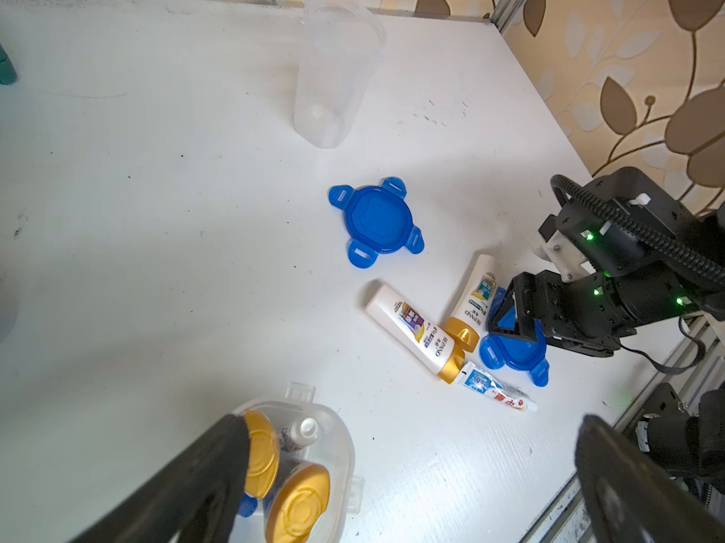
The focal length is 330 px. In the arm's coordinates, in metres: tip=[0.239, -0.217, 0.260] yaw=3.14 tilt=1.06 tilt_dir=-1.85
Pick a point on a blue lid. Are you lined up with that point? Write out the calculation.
Blue lid: at (379, 222)
Where the gripper would land if lowered vertically: (317, 442)
Offset right in the picture: about 0.063 m
Offset up in the picture: about 0.219 m
Picture right, in the arm's axes = (cos(yaw), sin(yaw)) = (cos(3.14), sin(3.14)) = (-1.000, 0.002)
Picture up, in the arm's axes = (-sin(yaw), cos(yaw)) = (-0.002, -1.000)
Move = offset right * picture right + offset up * picture up = 0.063 * (-1.000, 0.002) + 0.219 * (-0.002, -1.000) = (-0.063, -0.219) m
Target = tip + move = (0.239, -0.217) + (-0.063, -0.219) = (0.176, -0.436) m
Distance to move = sqrt((-0.063)^2 + (-0.219)^2) = 0.228 m
Lined up (within 0.02 m)? 0.228 >= 0.02, so no
